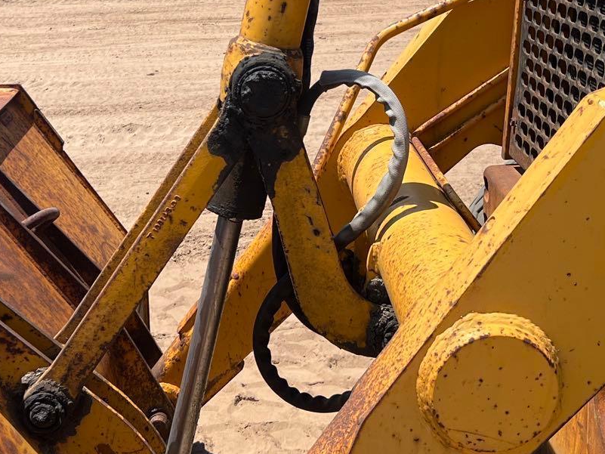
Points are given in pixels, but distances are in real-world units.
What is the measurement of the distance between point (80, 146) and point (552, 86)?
5129 mm

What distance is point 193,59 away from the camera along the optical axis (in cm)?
1007

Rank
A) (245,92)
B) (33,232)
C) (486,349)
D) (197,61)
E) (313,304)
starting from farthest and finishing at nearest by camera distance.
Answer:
(197,61), (33,232), (313,304), (245,92), (486,349)

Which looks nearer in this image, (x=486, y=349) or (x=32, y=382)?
(x=486, y=349)

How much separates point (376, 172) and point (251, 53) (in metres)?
0.70

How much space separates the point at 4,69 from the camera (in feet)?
32.2

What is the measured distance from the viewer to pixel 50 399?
2.72m

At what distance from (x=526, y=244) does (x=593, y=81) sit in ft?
2.40

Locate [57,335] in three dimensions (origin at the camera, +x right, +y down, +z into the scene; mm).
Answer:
(-638, 281, 3168)

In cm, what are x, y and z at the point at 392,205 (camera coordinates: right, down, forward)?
(20, -5, 272)

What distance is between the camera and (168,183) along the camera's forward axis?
106 inches

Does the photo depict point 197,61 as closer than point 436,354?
No

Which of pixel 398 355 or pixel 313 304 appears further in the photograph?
pixel 313 304

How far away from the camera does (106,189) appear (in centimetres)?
662

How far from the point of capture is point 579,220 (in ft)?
6.03

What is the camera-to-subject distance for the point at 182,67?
972 centimetres

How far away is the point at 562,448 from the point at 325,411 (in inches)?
36.2

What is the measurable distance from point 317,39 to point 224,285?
8223 millimetres

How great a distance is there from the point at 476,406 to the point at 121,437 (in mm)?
1176

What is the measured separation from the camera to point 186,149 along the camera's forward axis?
2.61 metres

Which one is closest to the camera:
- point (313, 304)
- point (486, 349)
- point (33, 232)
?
point (486, 349)

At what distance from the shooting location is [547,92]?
277 centimetres

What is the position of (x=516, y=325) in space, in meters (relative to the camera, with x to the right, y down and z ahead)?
(0.32, 0.15, 1.84)
